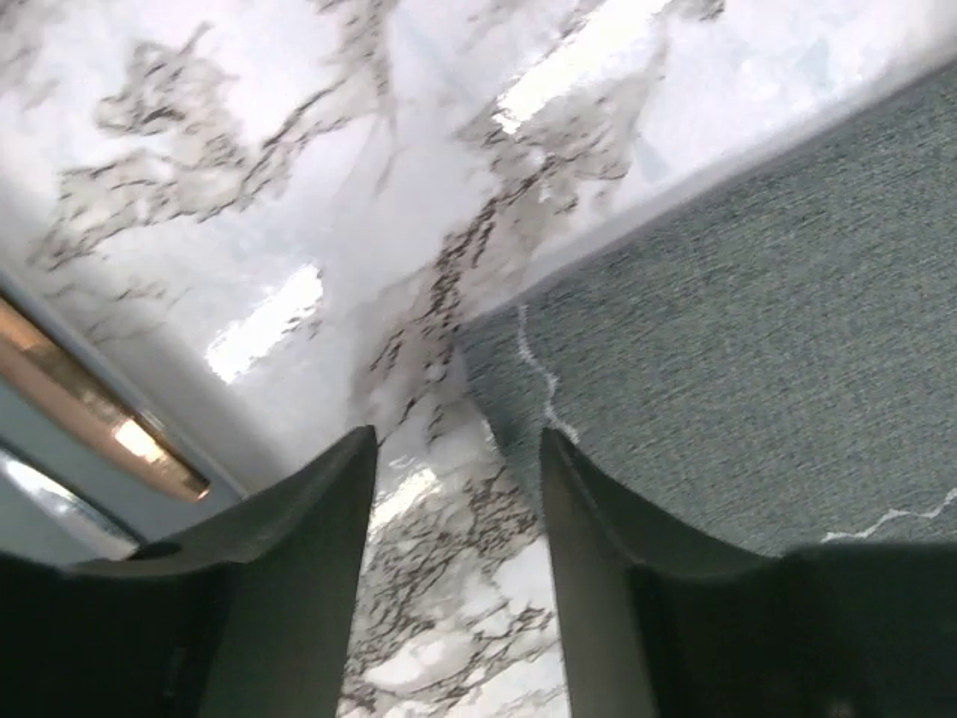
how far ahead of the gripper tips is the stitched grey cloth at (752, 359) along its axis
3.7 cm forward.
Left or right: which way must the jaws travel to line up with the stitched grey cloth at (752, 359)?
It's right for the stitched grey cloth at (752, 359).
